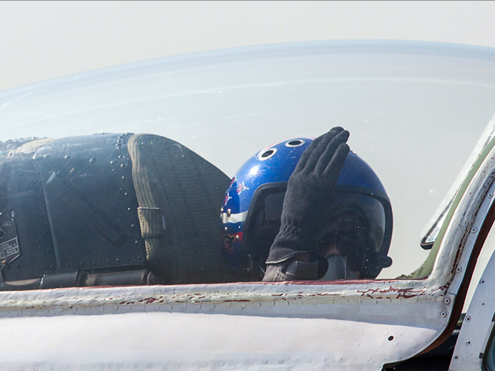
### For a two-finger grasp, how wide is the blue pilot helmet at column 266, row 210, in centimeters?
Around 26.3 cm, I'd say.

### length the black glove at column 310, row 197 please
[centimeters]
I'd say 22.1 cm.

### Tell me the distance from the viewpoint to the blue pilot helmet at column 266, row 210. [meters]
Estimated at 1.231 m.

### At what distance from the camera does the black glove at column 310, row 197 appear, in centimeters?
Around 122.0 cm.

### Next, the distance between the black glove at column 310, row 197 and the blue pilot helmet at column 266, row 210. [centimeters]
approx 7.2 cm

